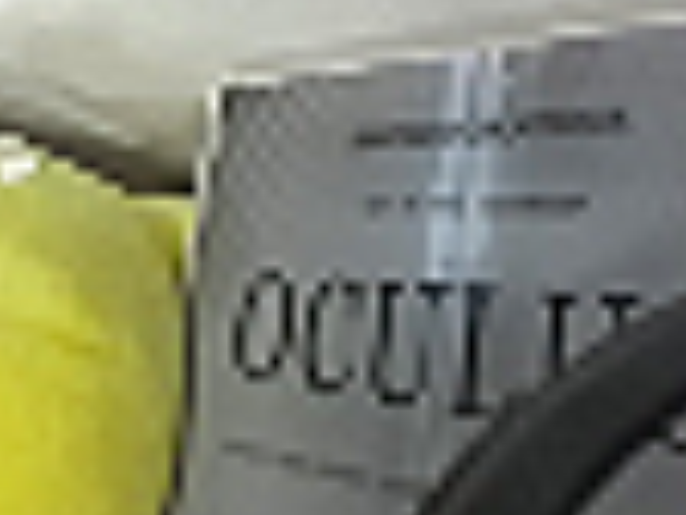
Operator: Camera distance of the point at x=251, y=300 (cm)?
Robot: 22.7 centimeters
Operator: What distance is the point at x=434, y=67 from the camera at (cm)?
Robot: 21.6 centimeters
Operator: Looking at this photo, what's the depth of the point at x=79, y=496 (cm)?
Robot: 20.6 centimeters
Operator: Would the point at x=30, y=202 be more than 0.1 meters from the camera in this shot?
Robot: Yes
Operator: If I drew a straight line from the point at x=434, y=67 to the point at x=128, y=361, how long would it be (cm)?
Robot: 8.5 centimeters
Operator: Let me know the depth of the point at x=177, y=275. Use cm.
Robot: 23.6 centimeters
